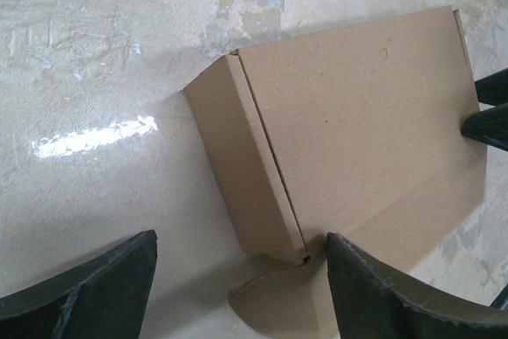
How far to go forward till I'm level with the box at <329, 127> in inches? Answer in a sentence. The approach depth from the fingertips to the box at <329, 127> is about 1.6in.
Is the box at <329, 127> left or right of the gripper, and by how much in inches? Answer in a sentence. The arm's lateral step to align the jaws with the box at <329, 127> is 1.6in to the right.
